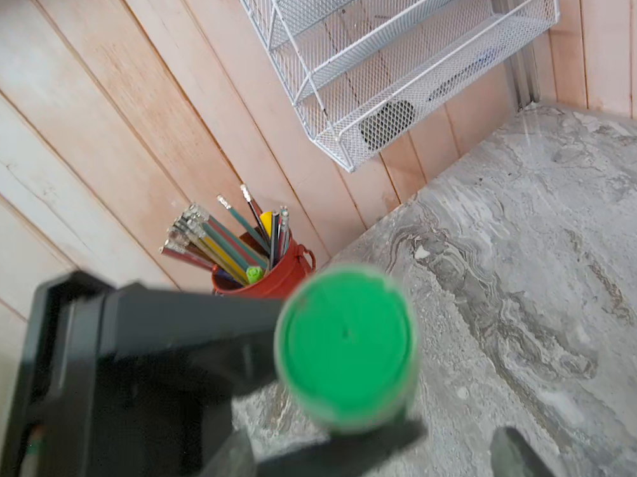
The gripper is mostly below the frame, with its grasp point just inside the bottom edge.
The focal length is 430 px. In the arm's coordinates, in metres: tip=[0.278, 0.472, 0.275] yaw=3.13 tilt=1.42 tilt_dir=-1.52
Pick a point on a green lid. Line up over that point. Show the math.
Green lid: pixel (375, 363)
Spot straight below the gripper: (388, 464)
Error right in the picture ~ 0.005 m, after correcting for the viewing angle (in raw pixels, the point is left of the landing spot)
Error up in the picture ~ 0.010 m
Picture right, in the arm's axes = (cos(yaw), sin(yaw)) = (cos(3.13), sin(3.13)) = (-1.000, 0.012)
Picture up, in the arm's axes = (-sin(yaw), cos(yaw)) = (-0.012, -1.000)
Move = error right * picture right + error up * picture up = 0.005 * (-1.000, 0.012) + 0.010 * (-0.012, -1.000) = (-0.005, -0.010) m
Goal = tip + move = (0.278, 0.472) + (-0.005, -0.010) = (0.273, 0.462) m
Distance to move = sqrt((-0.005)**2 + (-0.010)**2) = 0.011 m
Already lined up (within 0.02 m)? 0.011 < 0.02, so yes
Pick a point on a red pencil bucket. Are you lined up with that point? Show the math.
Red pencil bucket: pixel (295, 268)
Spot straight below the gripper: (388, 464)
Error right in the picture ~ -0.163 m
Error up in the picture ~ 0.279 m
Picture right, in the arm's axes = (cos(yaw), sin(yaw)) = (cos(3.13), sin(3.13)) = (-1.000, 0.012)
Picture up, in the arm's axes = (-sin(yaw), cos(yaw)) = (-0.012, -1.000)
Move = error right * picture right + error up * picture up = -0.163 * (-1.000, 0.012) + 0.279 * (-0.012, -1.000) = (0.160, -0.281) m
Goal = tip + move = (0.278, 0.472) + (0.160, -0.281) = (0.438, 0.191) m
Distance to move = sqrt(0.160**2 + (-0.281)**2) = 0.323 m
Lined up (within 0.02 m)? 0.323 >= 0.02, so no
